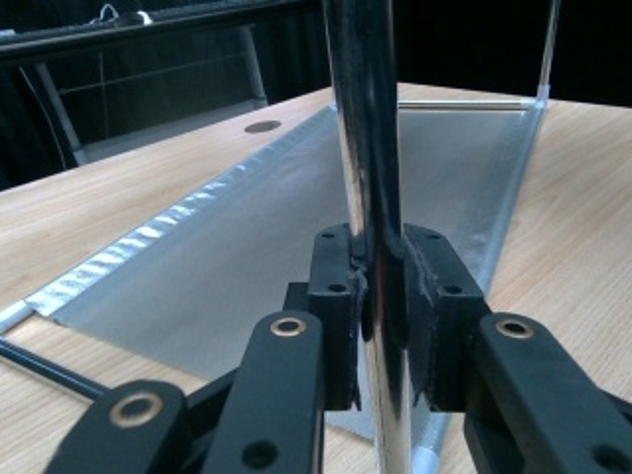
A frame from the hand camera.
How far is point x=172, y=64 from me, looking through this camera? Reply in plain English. Somewhere near 1.72 m.
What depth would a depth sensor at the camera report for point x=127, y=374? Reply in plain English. 0.22 m, roughly.
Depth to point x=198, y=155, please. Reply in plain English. Estimated at 0.51 m.
